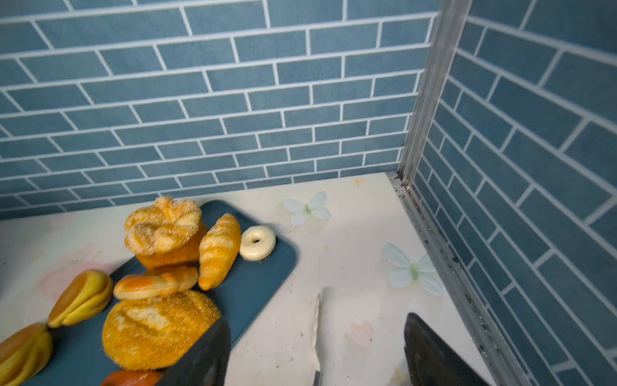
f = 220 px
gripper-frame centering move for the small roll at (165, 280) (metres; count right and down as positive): [-0.206, 0.142]
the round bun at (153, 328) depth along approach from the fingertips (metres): 0.128
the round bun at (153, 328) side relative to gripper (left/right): left
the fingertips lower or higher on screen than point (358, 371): higher
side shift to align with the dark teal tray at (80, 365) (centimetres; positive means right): -33.8
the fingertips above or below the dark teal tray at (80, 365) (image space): above
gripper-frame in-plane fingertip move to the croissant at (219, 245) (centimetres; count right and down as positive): [-15.5, 13.9]
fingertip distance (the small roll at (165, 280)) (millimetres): 301
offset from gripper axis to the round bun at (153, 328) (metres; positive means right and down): [-0.212, 0.183]
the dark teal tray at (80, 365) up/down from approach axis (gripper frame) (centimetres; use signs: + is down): 25.1
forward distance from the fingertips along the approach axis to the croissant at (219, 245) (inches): 9.3
